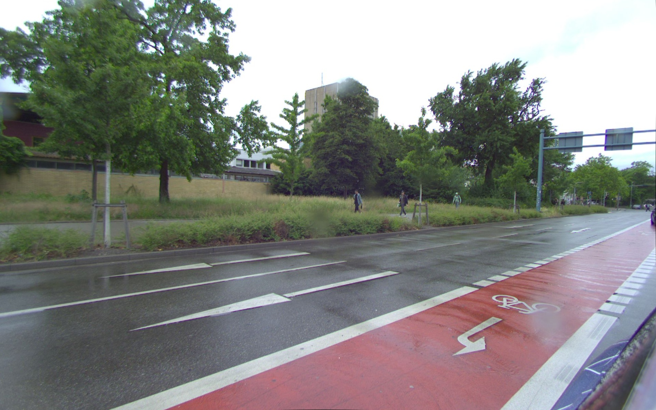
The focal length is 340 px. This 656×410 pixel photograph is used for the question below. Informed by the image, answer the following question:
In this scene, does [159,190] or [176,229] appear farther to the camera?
[159,190]

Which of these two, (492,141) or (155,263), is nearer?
(155,263)

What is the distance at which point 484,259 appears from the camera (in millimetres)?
8712

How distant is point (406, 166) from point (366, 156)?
40.4ft

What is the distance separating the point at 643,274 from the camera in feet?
23.6

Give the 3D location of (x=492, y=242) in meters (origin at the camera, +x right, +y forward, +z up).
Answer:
(6.11, 12.24, -1.43)

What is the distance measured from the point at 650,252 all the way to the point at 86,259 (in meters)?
15.3

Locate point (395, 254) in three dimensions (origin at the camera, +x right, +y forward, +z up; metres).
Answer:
(1.97, 9.31, -1.42)

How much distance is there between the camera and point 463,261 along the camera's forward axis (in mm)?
8455

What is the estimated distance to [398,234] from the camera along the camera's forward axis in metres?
14.6

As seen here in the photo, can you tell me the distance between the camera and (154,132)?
12.4 meters

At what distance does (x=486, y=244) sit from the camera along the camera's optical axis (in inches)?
461

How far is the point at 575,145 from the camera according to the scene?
29.7m

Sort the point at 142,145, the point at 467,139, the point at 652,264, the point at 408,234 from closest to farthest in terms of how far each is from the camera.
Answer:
the point at 652,264 < the point at 142,145 < the point at 408,234 < the point at 467,139

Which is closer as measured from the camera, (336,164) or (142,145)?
(142,145)

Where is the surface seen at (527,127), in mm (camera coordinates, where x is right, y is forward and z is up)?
(24200, 40247, 8427)

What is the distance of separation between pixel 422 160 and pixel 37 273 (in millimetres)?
15598

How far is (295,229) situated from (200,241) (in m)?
3.27

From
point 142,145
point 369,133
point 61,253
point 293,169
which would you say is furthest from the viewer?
point 369,133

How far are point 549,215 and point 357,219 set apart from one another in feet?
83.8

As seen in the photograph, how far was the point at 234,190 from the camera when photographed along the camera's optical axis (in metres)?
33.0

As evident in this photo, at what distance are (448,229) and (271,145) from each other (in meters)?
14.0

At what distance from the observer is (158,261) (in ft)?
25.8
